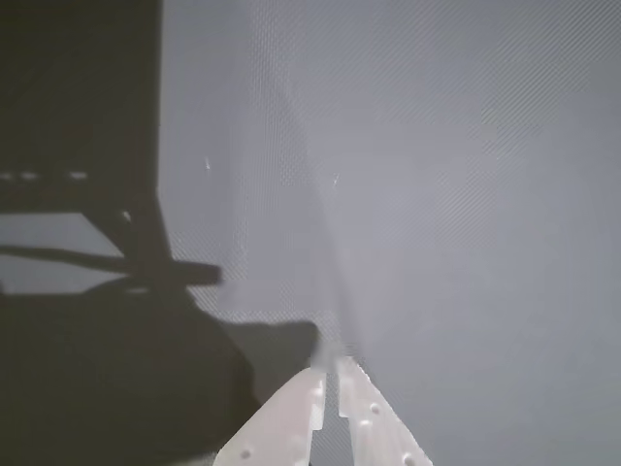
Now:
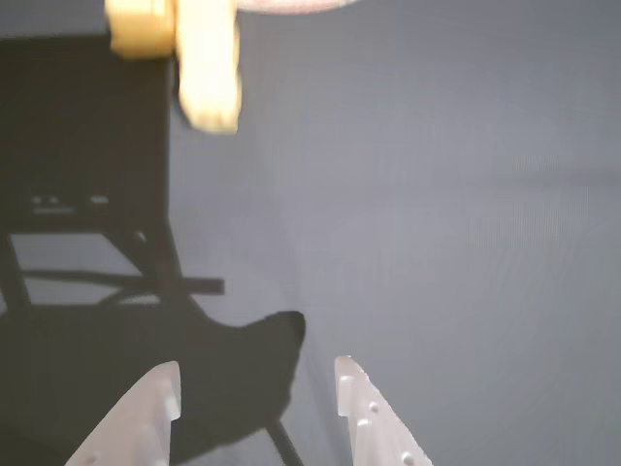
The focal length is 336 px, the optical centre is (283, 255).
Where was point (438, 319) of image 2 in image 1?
[490, 84]
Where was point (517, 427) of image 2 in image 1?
[550, 244]
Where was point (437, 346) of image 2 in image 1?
[483, 118]
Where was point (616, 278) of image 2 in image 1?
out of view
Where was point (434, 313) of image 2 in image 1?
[488, 73]
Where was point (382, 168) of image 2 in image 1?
out of view
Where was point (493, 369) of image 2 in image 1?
[538, 162]
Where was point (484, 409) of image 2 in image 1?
[519, 212]
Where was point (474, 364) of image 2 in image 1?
[520, 151]
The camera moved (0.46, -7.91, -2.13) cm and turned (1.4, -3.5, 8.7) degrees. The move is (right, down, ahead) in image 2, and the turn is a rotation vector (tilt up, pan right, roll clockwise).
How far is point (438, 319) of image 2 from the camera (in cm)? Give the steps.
Same point in image 1: (490, 84)
Lens distortion: small
Corrected for the turn = (490, 84) rotated by (-1.4, 3.5, -8.7) degrees = (487, 56)
Shift in y = 56 - 319 = -263 px
Pixels from centre = 56 - 255 = -199 px
Depth = (focal length * move down - pixels from centre * move ahead) / shift = (336 * (-7.91) - (-199) * (-2.13)) / (-263) = (-2657.76 - 423.87) / (-263) = -3081.63 / (-263) = 11.7 cm
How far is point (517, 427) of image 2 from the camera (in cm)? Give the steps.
Same point in image 1: (550, 244)
Lens distortion: small
Corrected for the turn = (550, 244) rotated by (-1.4, 3.5, -8.7) degrees = (580, 208)
Shift in y = 208 - 427 = -219 px
Pixels from centre = 208 - 255 = -47 px
Depth = (focal length * move down - pixels from centre * move ahead) / shift = (336 * (-7.91) - (-47) * (-2.13)) / (-219) = (-2657.76 - 100.11) / (-219) = -2757.87 / (-219) = 12.6 cm
